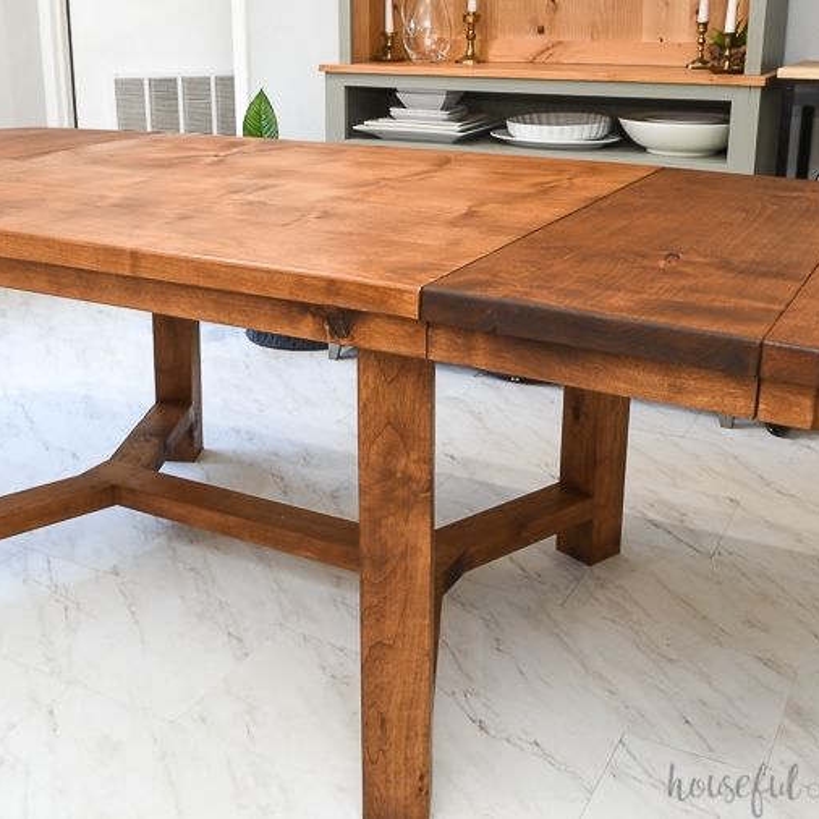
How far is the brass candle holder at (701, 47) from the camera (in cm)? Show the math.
Endpoints: (707, 21), (695, 69)
Real span ≈ 13.6 cm
Span in the image = sqrt((707 - 695)^2 + (69 - 21)^2) = 49 px
Focal length ≈ 1200 px
Distance = focal length * real span / span in the image = 1200 * 13.6 / 49 = 333.1 cm
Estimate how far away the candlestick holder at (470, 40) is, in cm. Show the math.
Endpoints: (473, 8), (468, 65)
Real span ≈ 17.3 cm
Span in the image = sqrt((473 - 468)^2 + (65 - 8)^2) = 57 px
Distance = focal length * real span / span in the image = 1200 * 17.3 / 57 = 364.2 cm
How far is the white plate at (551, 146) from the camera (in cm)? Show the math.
Endpoints: (491, 137), (620, 142)
Real span ≈ 36.3 cm
Span in the image = sqrt((620 - 491)^2 + (142 - 137)^2) = 129 px
Distance = focal length * real span / span in the image = 1200 * 36.3 / 129 = 337.7 cm
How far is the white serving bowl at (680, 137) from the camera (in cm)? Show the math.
Endpoints: (621, 127), (730, 127)
Real span ≈ 29.1 cm
Span in the image = 730 - 621 = 109 px
Distance = focal length * real span / span in the image = 1200 * 29.1 / 109 = 320.4 cm
